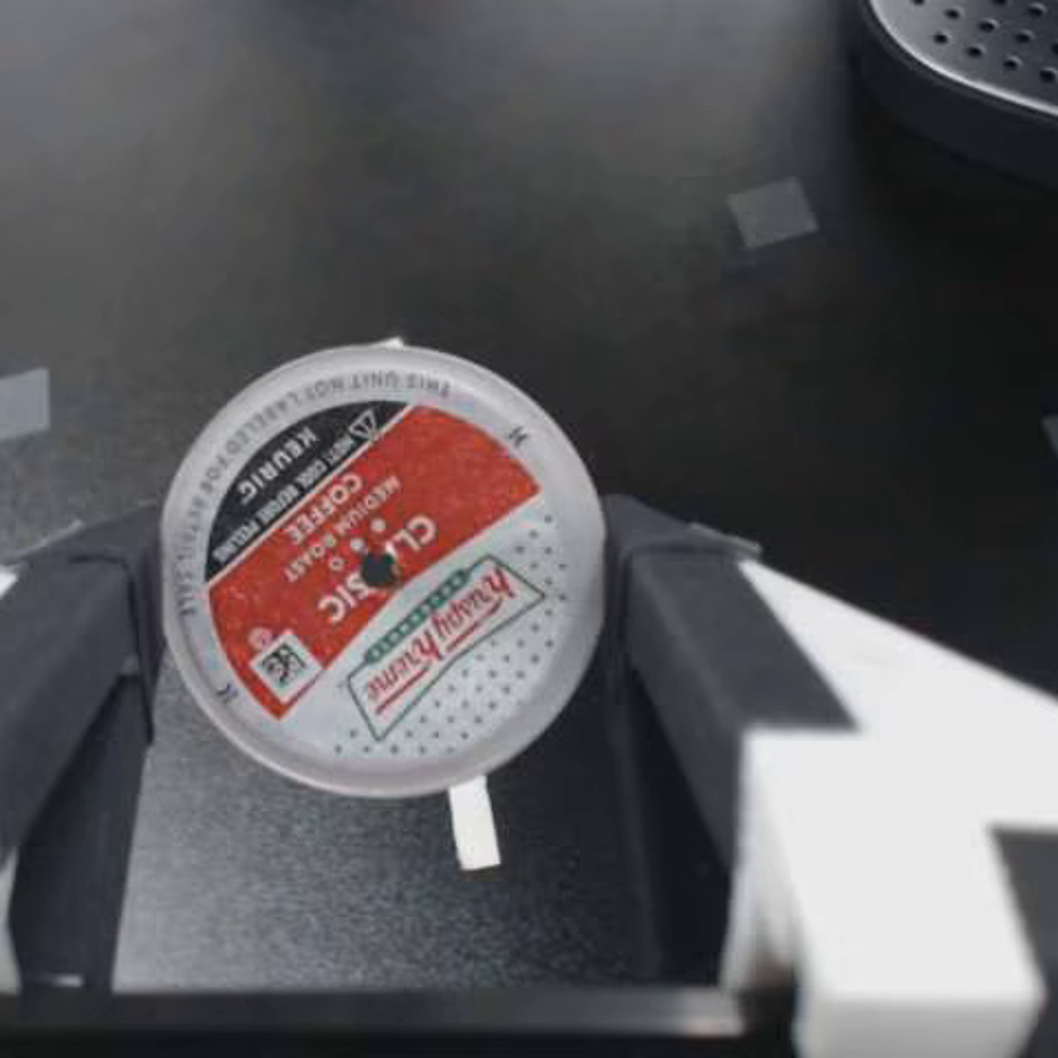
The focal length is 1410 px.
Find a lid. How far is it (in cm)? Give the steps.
Position in the image: (384, 519)
Edge pixels: (383, 344), (383, 794)
Size in the image = 794 - 344 = 450 px
Real size: about 3.9 cm
Distance = focal length * real size / size in the image = 1410 * 3.9 / 450 = 12.2 cm
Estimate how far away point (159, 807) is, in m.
0.334
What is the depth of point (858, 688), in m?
0.077
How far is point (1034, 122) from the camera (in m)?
0.336
